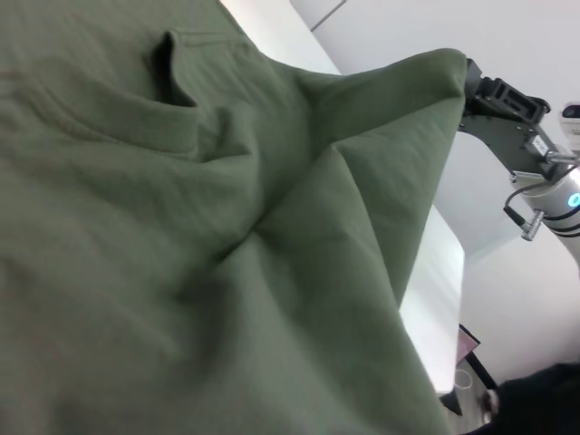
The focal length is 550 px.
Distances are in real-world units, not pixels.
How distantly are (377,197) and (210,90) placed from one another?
13.8 cm

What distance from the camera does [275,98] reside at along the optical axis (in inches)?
18.03

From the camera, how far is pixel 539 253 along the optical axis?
2.271 meters

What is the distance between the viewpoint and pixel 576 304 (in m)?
2.305

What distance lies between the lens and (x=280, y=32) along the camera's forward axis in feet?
2.156

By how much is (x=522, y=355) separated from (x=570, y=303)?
0.333m

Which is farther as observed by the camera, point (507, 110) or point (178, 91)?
point (507, 110)

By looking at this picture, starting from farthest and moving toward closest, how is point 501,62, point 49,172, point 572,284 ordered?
point 572,284 > point 501,62 > point 49,172

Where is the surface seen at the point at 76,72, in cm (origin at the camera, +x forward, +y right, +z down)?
(25.1, -9.3, -6.7)

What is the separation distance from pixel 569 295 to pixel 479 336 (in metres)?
0.415

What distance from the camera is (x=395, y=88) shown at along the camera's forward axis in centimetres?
48.0

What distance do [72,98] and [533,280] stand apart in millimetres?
2384

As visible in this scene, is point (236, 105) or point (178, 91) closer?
point (178, 91)

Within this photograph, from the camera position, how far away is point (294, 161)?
1.378 feet

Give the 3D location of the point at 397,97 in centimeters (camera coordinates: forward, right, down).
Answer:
(47.7, 9.7, -10.7)

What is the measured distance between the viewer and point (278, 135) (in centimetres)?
42.4

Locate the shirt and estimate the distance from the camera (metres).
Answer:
(181, 227), 0.260 metres

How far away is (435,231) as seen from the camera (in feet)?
2.386
